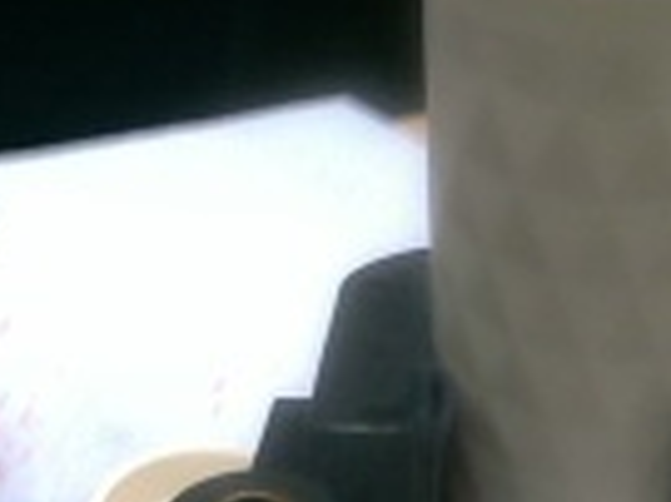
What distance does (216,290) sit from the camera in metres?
0.439

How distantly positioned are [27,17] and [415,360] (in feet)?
4.089

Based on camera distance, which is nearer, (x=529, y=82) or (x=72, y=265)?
(x=529, y=82)

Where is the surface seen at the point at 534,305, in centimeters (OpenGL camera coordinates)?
(1.4, -0.4, -7.5)

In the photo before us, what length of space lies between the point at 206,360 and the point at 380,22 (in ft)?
4.067

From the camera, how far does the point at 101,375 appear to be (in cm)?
38.1

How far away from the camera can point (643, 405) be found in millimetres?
79

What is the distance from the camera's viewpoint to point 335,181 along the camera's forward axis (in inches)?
21.45

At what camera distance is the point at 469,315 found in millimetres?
80

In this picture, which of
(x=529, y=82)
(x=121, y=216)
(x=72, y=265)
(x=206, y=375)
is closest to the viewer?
(x=529, y=82)

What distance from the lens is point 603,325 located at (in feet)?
0.244

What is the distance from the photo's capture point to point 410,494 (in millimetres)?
77

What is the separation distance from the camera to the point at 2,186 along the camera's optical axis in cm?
49.2

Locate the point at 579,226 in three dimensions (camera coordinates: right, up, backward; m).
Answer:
(0.016, 0.002, -0.070)

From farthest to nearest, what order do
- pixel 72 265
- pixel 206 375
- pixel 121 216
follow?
1. pixel 121 216
2. pixel 72 265
3. pixel 206 375

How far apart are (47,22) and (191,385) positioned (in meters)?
0.983

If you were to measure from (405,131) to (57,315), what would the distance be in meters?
0.265

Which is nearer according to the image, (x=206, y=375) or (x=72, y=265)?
(x=206, y=375)

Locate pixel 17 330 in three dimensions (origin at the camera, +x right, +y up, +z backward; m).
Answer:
(-0.112, -0.029, -0.398)

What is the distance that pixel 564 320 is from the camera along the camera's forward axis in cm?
7.5
